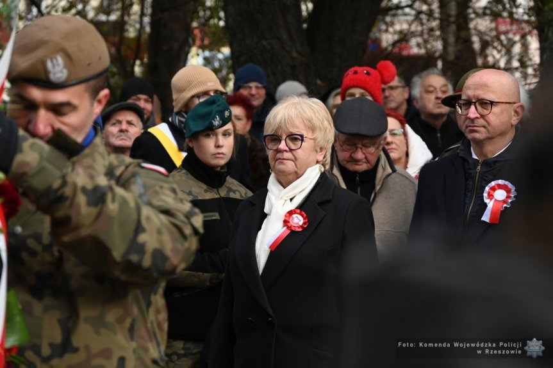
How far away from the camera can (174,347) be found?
5012 millimetres

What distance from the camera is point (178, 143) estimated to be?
6.01 meters

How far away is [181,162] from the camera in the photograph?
5852mm

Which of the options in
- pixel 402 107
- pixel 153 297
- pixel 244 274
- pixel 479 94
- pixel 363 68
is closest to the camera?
pixel 153 297

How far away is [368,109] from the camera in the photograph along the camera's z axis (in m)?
5.88

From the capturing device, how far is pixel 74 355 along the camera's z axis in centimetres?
265

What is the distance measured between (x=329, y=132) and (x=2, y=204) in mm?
2570

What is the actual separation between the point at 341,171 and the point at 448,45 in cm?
1019

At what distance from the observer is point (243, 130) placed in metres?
7.39

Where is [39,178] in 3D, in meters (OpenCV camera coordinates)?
(-0.61, -0.01, 2.34)

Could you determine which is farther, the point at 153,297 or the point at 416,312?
the point at 153,297

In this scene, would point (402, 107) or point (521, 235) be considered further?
point (402, 107)

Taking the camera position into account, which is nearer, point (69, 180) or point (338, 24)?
point (69, 180)

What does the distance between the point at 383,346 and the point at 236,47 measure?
27.3ft

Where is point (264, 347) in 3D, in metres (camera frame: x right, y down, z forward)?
(-0.06, 0.77, 4.32)

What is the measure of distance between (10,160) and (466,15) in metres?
12.0

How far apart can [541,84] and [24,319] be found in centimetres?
160

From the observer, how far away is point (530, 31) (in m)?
12.6

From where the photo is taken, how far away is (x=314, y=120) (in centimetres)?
481

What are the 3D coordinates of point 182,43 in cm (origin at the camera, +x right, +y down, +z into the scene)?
(-140, -208, 1355)

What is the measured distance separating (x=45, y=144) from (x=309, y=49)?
840cm

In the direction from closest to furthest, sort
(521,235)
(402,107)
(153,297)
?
(521,235) < (153,297) < (402,107)

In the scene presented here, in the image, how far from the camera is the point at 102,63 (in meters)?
2.70
